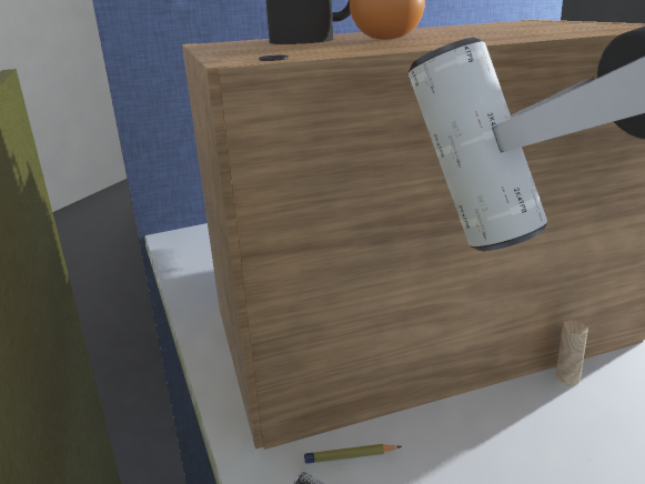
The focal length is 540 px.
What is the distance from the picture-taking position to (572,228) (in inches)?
21.52

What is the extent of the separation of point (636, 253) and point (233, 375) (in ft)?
1.547

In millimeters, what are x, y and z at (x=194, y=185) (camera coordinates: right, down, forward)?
(-242, -107, 1024)

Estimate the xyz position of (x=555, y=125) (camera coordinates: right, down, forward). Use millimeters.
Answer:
(144, -71, 327)

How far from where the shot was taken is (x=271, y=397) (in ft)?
1.687

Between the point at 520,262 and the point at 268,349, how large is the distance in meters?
0.264

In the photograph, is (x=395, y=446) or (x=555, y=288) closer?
(x=395, y=446)

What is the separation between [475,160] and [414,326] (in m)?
0.238

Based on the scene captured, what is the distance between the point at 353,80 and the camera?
1.369ft

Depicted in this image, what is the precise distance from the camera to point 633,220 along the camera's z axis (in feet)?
1.866

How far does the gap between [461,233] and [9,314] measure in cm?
41.5

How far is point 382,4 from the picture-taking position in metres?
0.502

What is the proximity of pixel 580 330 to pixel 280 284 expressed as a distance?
32.5 cm

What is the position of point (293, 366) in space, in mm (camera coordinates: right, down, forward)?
(-27, 115, 508)

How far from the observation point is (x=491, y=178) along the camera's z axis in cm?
33.6

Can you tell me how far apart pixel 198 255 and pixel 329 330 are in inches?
19.06

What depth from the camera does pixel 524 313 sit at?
572 millimetres

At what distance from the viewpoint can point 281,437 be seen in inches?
21.13

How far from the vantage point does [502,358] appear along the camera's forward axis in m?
0.588
